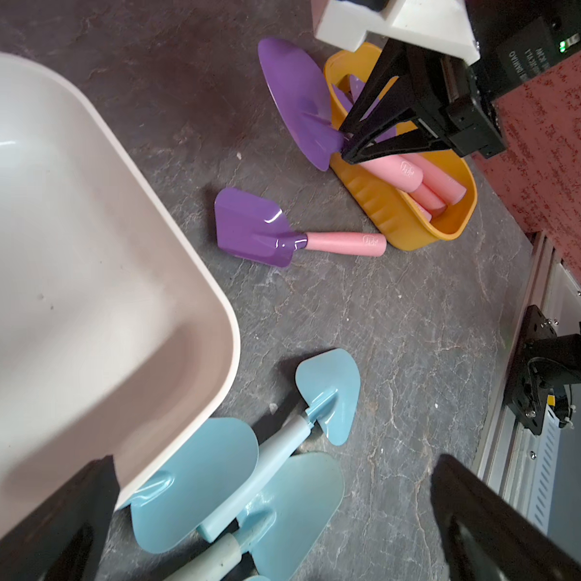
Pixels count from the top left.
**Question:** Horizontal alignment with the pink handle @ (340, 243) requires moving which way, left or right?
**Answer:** right

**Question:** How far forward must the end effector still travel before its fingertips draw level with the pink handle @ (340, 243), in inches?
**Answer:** 10.8

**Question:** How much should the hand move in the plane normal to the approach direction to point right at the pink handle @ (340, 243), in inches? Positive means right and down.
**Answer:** 3.0, 1.2

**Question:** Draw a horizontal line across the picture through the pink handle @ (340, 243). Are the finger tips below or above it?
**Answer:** below

